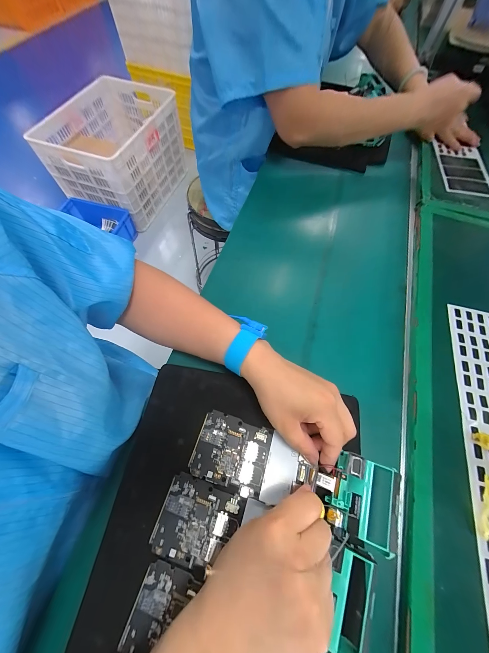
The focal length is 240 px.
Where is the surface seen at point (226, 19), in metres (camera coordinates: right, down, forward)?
(-0.024, -0.410, 0.317)

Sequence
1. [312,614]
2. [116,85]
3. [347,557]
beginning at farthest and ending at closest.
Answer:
[116,85]
[347,557]
[312,614]

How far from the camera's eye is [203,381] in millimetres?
289

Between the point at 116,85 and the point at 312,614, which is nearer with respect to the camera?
the point at 312,614

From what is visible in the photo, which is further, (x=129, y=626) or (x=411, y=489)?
(x=411, y=489)

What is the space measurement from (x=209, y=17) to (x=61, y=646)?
776 mm

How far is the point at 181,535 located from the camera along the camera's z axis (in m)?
0.224

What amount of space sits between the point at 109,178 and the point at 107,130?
0.465 metres

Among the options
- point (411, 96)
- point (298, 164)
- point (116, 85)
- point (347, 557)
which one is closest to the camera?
point (347, 557)

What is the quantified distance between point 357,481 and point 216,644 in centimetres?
15.1

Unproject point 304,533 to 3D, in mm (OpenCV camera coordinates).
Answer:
(44, 152, 175)

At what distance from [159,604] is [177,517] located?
60mm

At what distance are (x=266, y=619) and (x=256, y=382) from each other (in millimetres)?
158

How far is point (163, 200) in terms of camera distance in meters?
1.393

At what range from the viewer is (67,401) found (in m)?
0.189

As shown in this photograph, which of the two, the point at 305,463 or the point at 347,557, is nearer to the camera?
the point at 347,557

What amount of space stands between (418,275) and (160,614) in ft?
1.606

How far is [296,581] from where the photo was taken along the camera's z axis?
0.494 feet

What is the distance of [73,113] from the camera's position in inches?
45.80

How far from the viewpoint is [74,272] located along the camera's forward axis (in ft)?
0.679

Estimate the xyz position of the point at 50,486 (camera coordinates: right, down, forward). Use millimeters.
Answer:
(-150, 123, 183)

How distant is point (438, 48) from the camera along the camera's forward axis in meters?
0.540

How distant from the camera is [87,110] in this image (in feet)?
3.947
